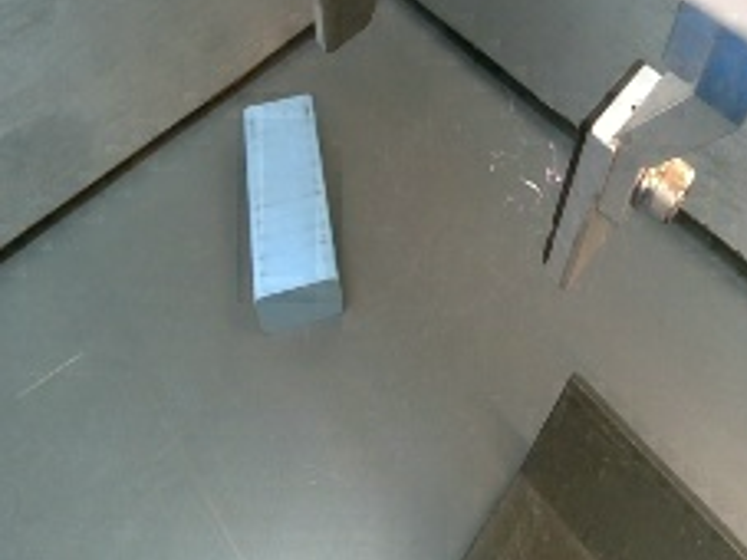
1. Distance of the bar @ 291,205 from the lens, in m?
0.265 m.
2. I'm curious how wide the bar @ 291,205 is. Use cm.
Approximately 4.0 cm.
